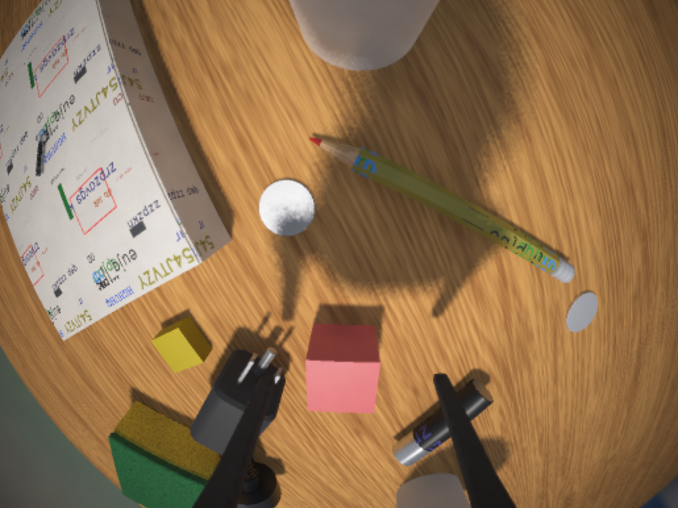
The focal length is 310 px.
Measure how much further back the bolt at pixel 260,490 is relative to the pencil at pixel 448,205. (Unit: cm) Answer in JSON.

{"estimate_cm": 4.1}

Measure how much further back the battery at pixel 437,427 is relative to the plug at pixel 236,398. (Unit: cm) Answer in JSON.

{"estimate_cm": 2.8}

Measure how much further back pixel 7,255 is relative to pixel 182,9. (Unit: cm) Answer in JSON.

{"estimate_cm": 4.3}

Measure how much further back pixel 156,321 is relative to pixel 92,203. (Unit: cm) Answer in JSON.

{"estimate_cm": 5.1}

